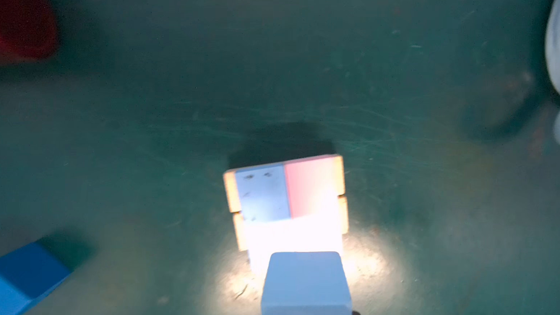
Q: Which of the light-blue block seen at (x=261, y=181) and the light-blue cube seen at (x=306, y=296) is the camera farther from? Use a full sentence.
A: In this photo, of the light-blue block seen at (x=261, y=181) and the light-blue cube seen at (x=306, y=296), the more distant one is the light-blue block.
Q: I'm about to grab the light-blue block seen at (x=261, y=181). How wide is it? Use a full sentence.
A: The light-blue block seen at (x=261, y=181) measures 0.028 m across.
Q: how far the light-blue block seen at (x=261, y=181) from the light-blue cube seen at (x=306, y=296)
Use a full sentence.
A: The distance of the light-blue block seen at (x=261, y=181) from the light-blue cube seen at (x=306, y=296) is about 0.073 m.
